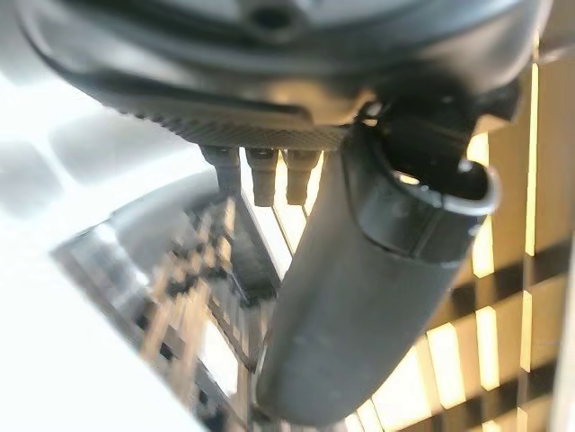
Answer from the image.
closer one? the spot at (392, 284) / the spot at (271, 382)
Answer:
The spot at (392, 284)
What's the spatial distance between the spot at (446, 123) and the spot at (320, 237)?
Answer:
Approximately 3.4 centimeters
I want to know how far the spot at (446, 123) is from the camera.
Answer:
Approximately 5.3 centimeters
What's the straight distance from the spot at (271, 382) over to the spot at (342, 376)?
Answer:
Approximately 2.7 centimeters
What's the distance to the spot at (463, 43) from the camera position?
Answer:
Approximately 4.4 centimeters
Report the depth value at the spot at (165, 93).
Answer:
Approximately 5.2 centimeters
